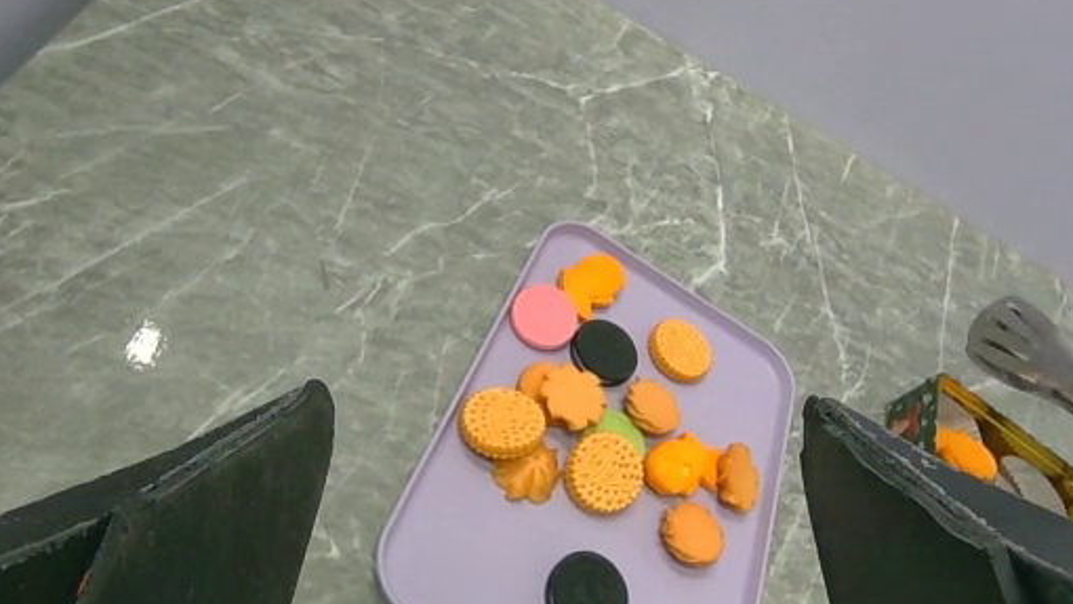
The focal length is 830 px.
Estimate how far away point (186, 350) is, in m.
0.421
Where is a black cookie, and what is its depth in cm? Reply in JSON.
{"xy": [588, 590], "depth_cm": 44.5}
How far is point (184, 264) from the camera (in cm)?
44.5
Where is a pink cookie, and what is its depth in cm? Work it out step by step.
Pixel: (545, 323)
Opposite edges: (513, 302), (573, 332)
Apparent size = √((573 − 513)² + (332 − 302)²) = 67 px
Physical size ≈ 4.4 cm
Depth = focal length × physical size / apparent size = 830 × 4.4 / 67 = 54.5 cm
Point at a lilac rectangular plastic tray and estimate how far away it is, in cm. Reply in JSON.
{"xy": [466, 554], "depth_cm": 43.4}
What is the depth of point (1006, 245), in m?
0.944
